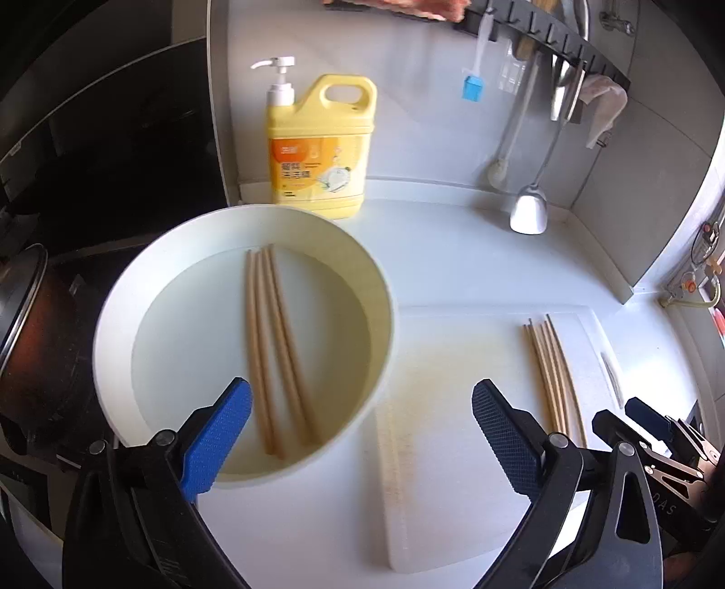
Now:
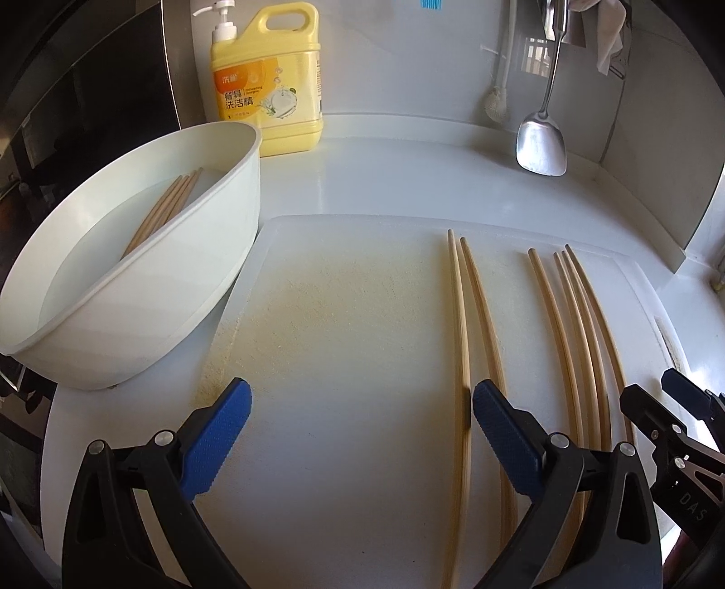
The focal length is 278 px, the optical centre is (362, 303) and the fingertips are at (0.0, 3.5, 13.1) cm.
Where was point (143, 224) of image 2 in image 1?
[251, 308]
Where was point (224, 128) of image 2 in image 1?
[305, 217]
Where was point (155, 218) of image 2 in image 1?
[264, 307]
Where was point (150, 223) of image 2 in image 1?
[260, 310]
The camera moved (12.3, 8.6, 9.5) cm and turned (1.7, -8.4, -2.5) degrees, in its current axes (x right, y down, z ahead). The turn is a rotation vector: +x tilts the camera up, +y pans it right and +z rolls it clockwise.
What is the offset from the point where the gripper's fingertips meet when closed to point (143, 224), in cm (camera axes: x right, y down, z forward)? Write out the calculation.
Match in image 1: (251, 308)
Lens distortion: too large to triangulate
Depth: about 18.5 cm
Right of the camera: about -19.7 cm
Down from the camera: about -7.1 cm
From the fingertips = (right, down, depth) - fingertips = (-19.7, -7.1, 18.5) - (0.0, 3.5, 13.1) = (-19.7, -10.6, 5.4) cm
Is that point where the fingertips would close? no
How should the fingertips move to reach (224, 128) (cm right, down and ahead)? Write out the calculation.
Match in image 1: (305, 217)
Lens distortion: too large to triangulate
Depth: about 21.0 cm
Right of the camera: about -13.7 cm
Down from the camera: about -17.3 cm
From the fingertips = (right, down, depth) - fingertips = (-13.7, -17.3, 21.0) - (0.0, 3.5, 13.1) = (-13.7, -20.8, 7.9) cm
Is that point where the fingertips would close? no
